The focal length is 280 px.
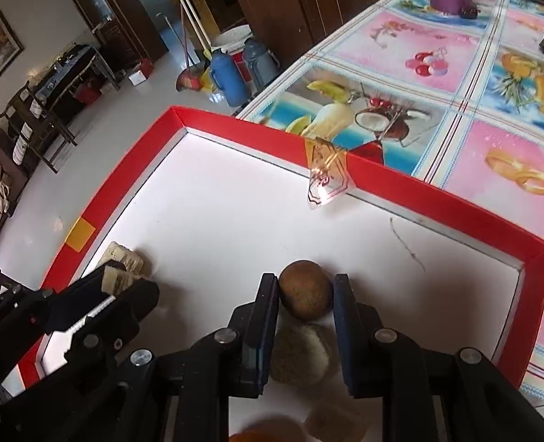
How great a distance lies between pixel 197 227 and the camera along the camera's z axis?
169 mm

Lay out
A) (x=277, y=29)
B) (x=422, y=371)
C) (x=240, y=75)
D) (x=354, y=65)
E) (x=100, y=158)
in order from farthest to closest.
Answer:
1. (x=100, y=158)
2. (x=240, y=75)
3. (x=277, y=29)
4. (x=354, y=65)
5. (x=422, y=371)

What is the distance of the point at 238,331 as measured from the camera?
84 millimetres

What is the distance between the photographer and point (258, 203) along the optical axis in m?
0.163

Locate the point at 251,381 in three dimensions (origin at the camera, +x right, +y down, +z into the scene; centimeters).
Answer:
(-0.7, 4.3, 6.8)

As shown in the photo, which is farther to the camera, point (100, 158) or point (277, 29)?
point (100, 158)

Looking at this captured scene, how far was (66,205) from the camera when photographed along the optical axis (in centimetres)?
186.5

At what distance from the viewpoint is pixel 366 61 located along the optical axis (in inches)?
8.40

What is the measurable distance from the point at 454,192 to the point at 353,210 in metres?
0.061

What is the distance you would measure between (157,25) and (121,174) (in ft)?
12.884

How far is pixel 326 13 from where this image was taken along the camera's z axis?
3.460 feet

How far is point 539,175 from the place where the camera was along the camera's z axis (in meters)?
0.114

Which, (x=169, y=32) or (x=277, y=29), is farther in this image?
(x=169, y=32)

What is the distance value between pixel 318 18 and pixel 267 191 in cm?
132.9

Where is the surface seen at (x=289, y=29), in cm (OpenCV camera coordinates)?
(6.3, -96.6, 119.4)

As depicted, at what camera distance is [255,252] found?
149mm

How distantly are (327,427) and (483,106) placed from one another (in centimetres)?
22.2

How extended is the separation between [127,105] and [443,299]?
2939 mm

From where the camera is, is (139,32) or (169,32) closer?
(139,32)

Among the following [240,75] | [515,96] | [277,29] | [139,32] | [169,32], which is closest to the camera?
[515,96]

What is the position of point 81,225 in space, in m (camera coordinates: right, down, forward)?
(-0.143, 0.005, 0.177)

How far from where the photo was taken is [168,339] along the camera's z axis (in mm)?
139

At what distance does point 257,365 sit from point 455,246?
106mm
